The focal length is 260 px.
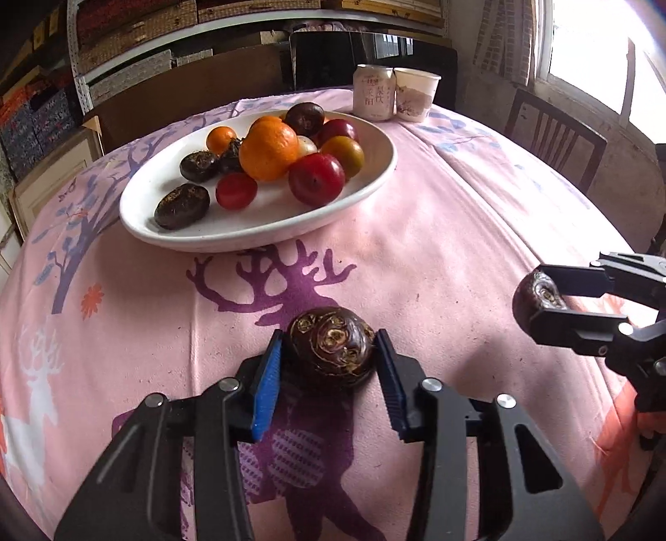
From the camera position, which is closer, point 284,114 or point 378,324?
point 378,324

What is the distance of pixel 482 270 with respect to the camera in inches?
6.14

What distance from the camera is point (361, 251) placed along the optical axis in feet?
0.550

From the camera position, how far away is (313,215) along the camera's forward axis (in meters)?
0.133

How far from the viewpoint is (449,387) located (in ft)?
0.238

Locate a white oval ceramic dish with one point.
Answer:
(374, 175)

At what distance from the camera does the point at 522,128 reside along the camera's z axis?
1.992 ft

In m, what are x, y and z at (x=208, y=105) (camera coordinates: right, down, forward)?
(-0.503, -0.701, 0.807)

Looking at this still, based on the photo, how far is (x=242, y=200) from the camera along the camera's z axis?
174 millimetres

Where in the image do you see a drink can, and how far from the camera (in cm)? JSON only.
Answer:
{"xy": [374, 94], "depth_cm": 30.2}

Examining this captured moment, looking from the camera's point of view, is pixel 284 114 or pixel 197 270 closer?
pixel 197 270

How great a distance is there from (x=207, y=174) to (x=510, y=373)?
0.285 m

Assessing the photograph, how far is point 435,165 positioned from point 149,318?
29.7 centimetres

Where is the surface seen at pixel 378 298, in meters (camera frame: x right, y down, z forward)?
(0.028, 0.014, 0.145)

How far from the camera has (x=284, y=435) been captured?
99 mm

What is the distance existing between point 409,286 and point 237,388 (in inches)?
4.45

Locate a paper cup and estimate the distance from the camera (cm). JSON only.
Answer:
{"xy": [416, 94], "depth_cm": 29.8}

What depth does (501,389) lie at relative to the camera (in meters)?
0.105

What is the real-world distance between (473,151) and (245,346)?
0.342m
